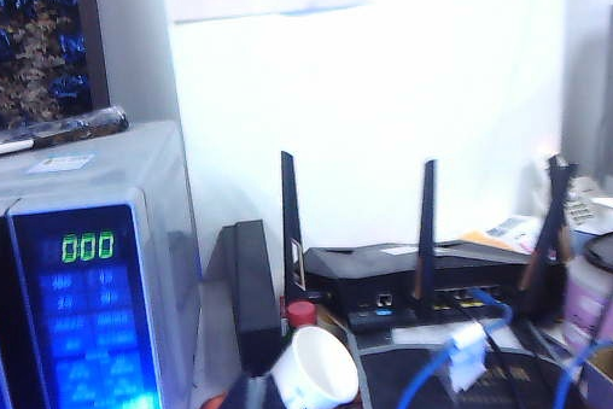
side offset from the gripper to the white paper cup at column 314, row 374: Right by 1.1 centimeters.
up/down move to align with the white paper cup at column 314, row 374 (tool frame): Down by 33.1 centimeters.
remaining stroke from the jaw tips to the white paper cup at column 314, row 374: 26.0 centimeters.
